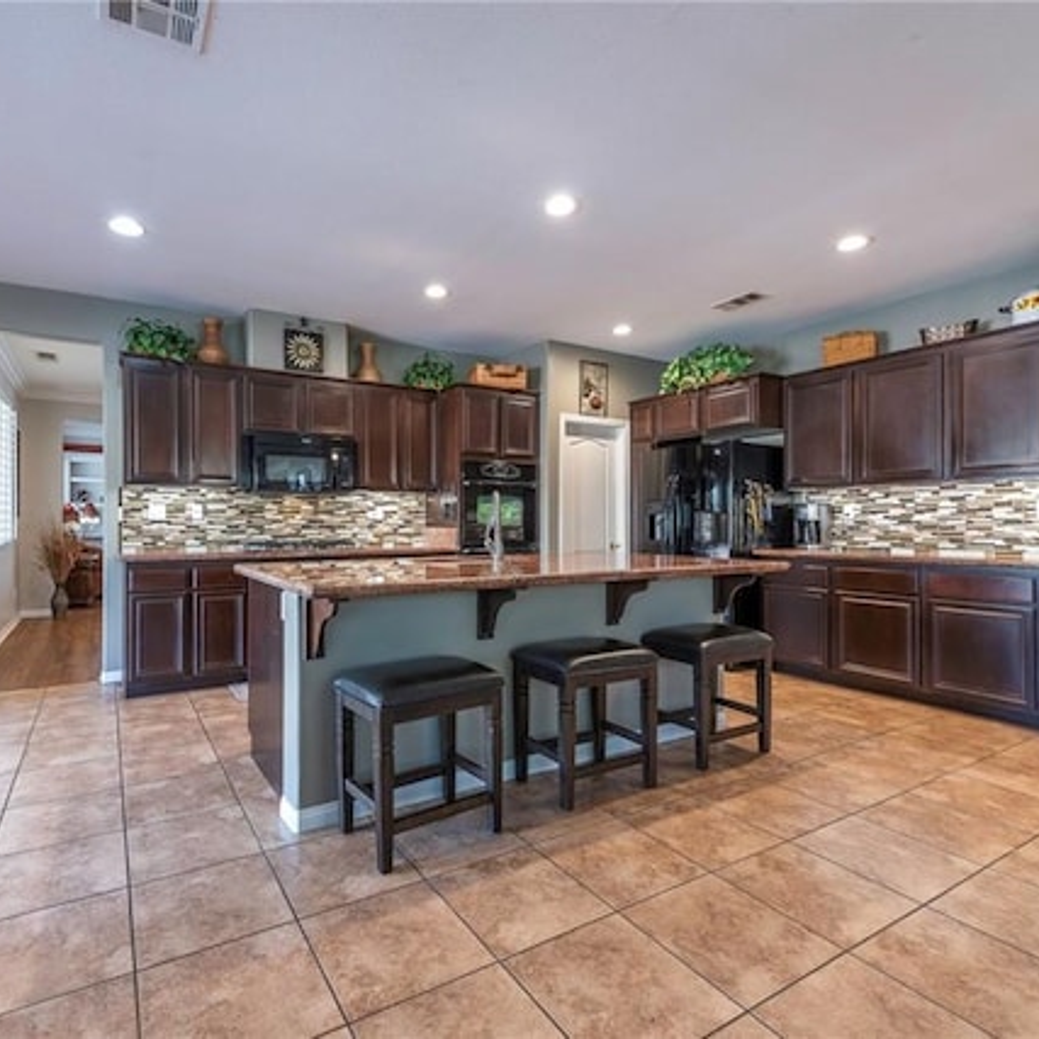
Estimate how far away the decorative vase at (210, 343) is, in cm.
467.2
